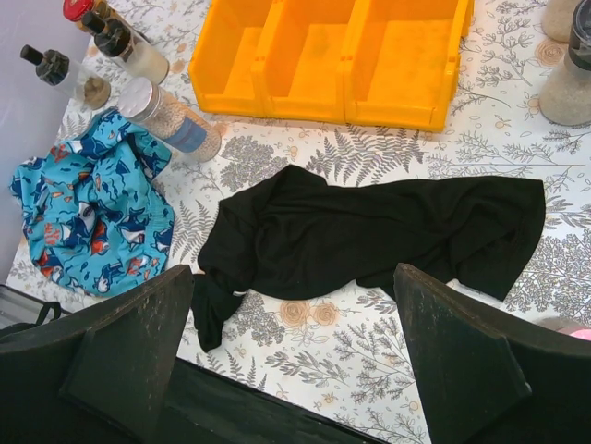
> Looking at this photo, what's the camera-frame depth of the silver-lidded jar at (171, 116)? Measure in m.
0.472 m
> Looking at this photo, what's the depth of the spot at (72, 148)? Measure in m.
0.566 m
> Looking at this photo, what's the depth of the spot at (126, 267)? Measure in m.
0.560 m
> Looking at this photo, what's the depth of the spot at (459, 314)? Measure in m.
0.091 m
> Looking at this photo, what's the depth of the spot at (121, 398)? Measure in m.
0.090 m
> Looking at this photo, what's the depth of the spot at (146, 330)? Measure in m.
0.104 m
